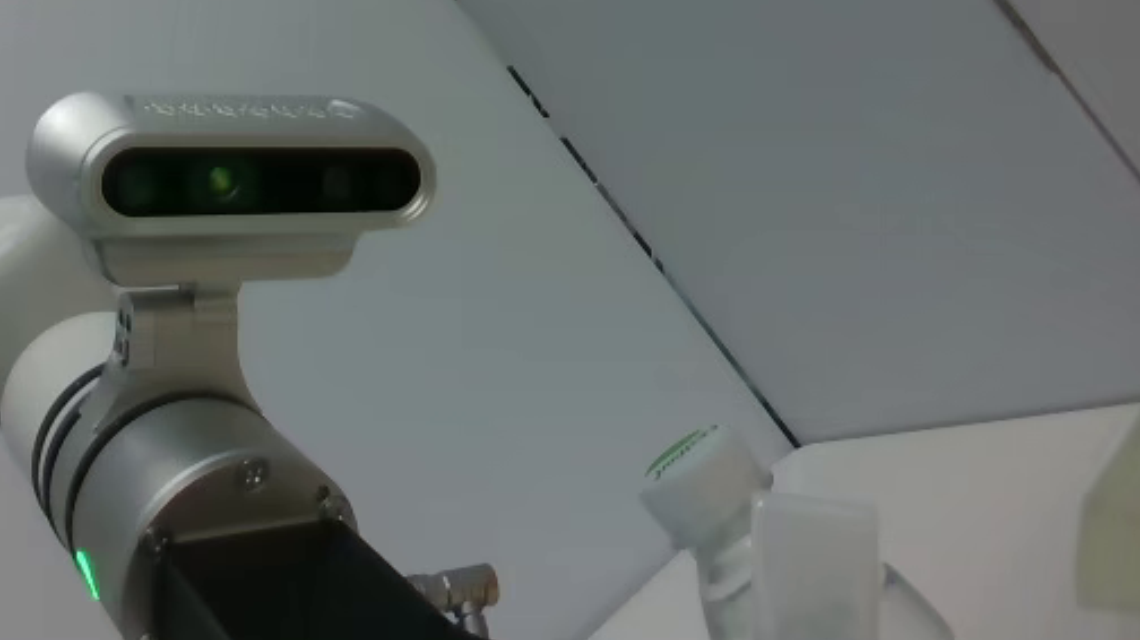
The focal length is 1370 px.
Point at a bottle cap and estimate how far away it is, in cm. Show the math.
Pixel: (709, 478)
Endpoints: (657, 518), (746, 448)
Span in the image = sqrt((746 - 657)**2 + (518 - 448)**2) = 113 px
Physical span ~ 3.0 cm
Depth = focal length * physical span / span in the image = 1370 * 3.0 / 113 = 36.4 cm
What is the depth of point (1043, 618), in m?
0.551
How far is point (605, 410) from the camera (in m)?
0.931
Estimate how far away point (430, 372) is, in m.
0.905
